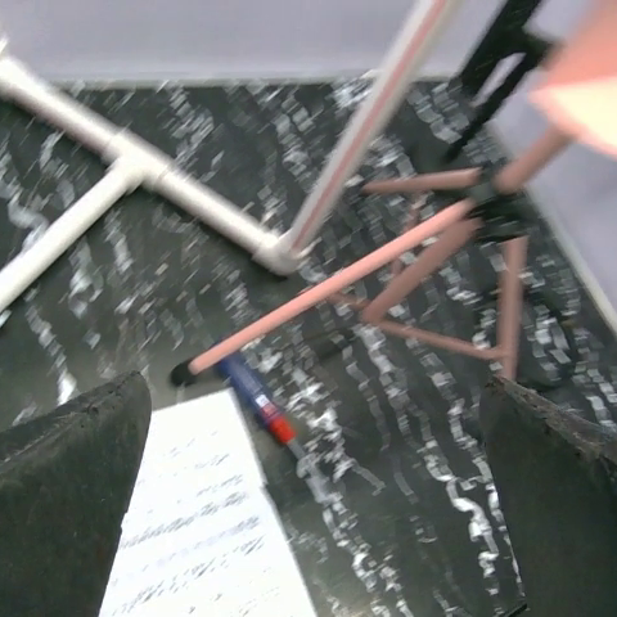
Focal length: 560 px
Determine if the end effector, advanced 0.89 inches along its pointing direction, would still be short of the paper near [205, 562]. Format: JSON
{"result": true}
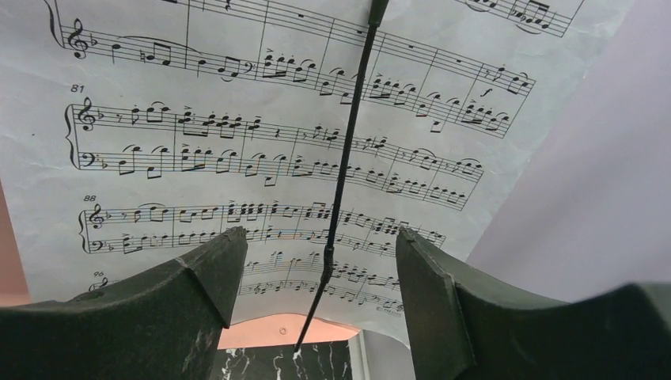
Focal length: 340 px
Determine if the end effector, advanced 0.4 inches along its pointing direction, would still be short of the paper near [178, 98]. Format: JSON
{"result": true}
